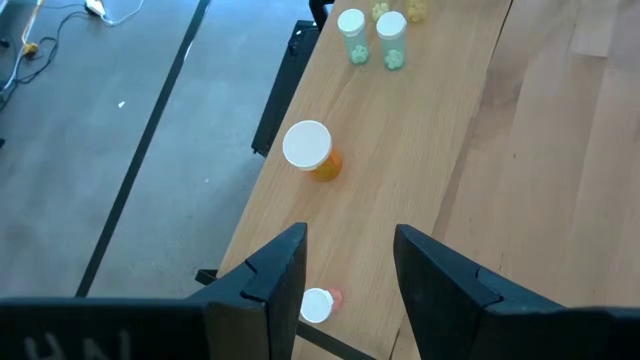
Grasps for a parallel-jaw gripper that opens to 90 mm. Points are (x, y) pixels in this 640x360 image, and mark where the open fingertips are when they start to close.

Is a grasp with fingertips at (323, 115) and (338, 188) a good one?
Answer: Yes

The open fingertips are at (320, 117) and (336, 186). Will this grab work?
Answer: Yes

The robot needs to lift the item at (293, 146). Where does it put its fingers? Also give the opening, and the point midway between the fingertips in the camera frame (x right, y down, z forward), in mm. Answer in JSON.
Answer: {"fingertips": [[287, 174], [342, 134]], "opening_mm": 65, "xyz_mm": [-7, -27, 310]}

